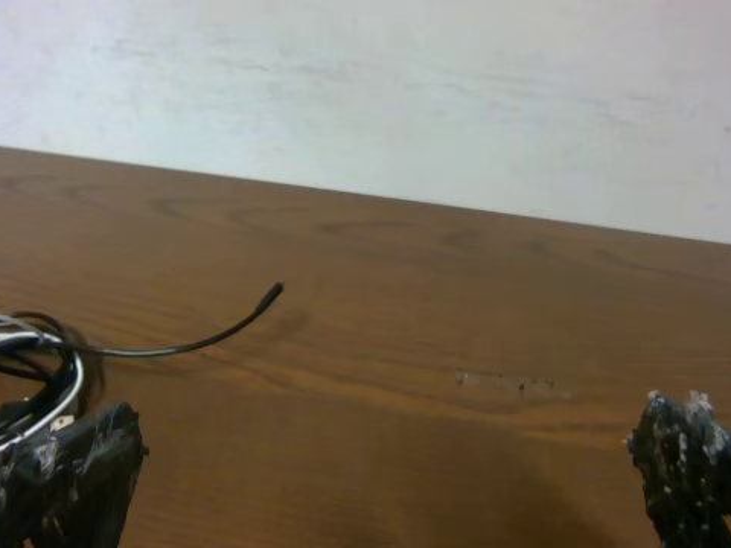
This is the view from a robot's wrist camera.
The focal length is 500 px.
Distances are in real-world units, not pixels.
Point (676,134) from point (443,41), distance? 27.4 centimeters.
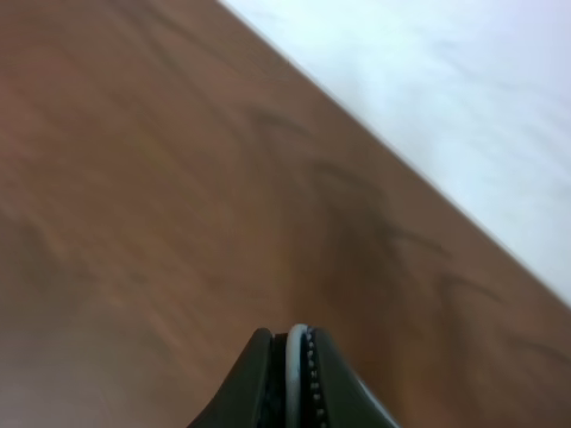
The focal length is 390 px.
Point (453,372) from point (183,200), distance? 34.0 centimeters.
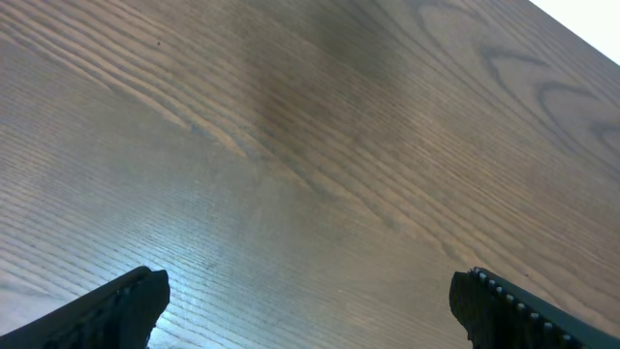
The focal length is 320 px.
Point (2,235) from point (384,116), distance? 37.4 centimeters.
